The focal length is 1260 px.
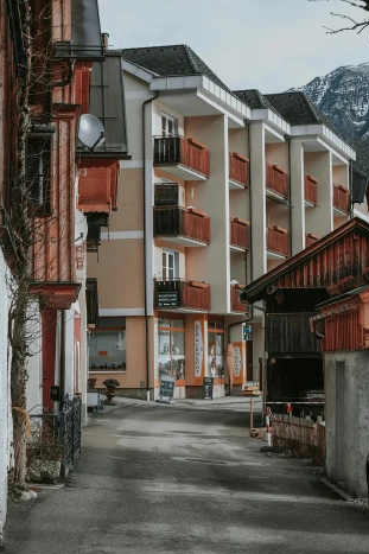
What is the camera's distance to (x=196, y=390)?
5418 cm

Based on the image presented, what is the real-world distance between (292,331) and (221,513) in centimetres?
2245

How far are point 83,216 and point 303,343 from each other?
9.25 m

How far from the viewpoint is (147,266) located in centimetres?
4982

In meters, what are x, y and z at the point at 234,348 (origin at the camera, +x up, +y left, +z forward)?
(-3.27, -2.29, 58.19)

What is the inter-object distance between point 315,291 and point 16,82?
22.9 m

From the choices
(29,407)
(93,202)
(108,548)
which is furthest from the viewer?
(93,202)

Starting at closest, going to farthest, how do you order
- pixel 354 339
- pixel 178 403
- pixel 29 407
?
pixel 354 339 → pixel 29 407 → pixel 178 403

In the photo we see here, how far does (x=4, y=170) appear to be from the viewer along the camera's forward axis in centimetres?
1483

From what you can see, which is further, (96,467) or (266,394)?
(266,394)

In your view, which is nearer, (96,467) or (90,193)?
(96,467)

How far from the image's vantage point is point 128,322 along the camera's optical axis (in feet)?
165

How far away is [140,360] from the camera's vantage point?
50072 mm

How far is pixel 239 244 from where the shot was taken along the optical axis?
5620 centimetres

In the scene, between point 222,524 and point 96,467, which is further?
point 96,467

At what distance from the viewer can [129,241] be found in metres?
50.1

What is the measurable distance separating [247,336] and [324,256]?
32.4 feet

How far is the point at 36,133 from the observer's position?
19167 millimetres

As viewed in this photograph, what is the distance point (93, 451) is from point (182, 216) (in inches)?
966

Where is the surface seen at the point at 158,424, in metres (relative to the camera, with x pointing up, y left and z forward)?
(-4.21, 0.75, 36.31)

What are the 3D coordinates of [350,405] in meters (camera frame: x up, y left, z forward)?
(-2.03, -2.63, 19.98)

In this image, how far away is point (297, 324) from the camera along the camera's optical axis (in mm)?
38786

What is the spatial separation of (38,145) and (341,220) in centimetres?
5238
